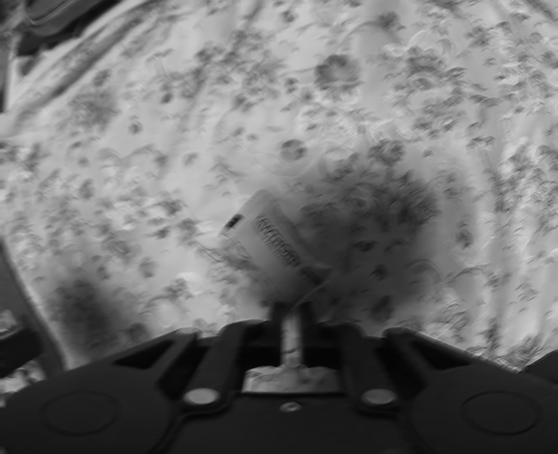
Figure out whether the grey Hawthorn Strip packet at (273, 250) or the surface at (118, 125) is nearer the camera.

That's the grey Hawthorn Strip packet at (273, 250).

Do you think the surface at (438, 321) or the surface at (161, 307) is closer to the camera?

Going with the surface at (438, 321).

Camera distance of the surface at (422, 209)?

Maybe 16.3 cm.

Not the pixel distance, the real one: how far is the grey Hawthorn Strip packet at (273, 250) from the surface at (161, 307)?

Somewhere around 10.1 cm.

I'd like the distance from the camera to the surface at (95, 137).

It's roughly 19.8 cm from the lens.

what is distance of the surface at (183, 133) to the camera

The camera is 18.4 cm from the surface at (183, 133).

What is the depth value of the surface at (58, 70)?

Depth: 18.5 cm.

